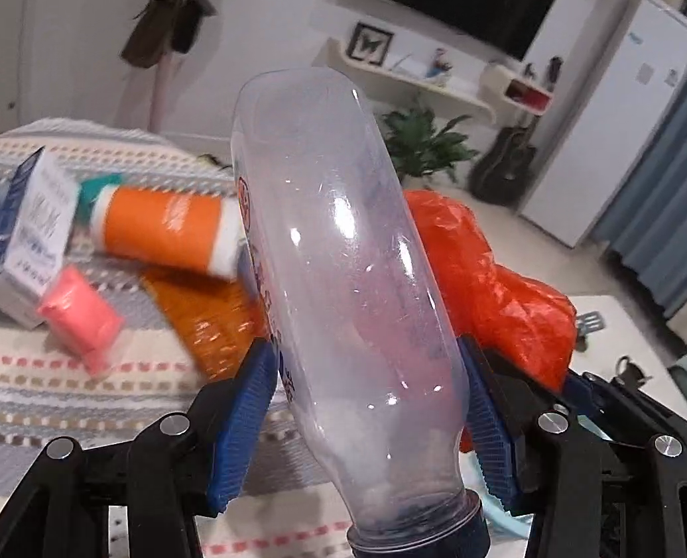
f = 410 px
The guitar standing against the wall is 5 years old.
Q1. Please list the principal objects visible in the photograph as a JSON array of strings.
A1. ["transparent bottle", "black and blue gripper", "striped cloth", "orange and white cylindrical container", "pink packet", "white and blue box", "orange-brown packet", "red plastic bag", "potted plant", "guitar", "wall shelf", "framed picture", "curtain"]

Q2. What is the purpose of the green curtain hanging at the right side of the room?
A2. The curtain is blue, not green.

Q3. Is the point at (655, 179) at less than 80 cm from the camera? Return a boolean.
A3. false

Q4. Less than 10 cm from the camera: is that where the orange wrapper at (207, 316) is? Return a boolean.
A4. false

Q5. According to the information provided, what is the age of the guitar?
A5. The guitar is 5 years old.

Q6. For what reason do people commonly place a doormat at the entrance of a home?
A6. A doormat allows people to wipe dirt and moisture from their shoes before entering.

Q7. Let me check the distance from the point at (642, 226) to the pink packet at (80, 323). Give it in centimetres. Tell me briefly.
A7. Just about 282.4 cm.

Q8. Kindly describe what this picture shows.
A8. A robotic gripper holds an upturned transparent bottle above a striped cloth scattered with packets and containers, with a plant, a guitar and a wall shelf in the background of the room.

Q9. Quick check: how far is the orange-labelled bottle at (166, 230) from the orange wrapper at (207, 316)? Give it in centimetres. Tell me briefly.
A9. roughly 6.8 cm

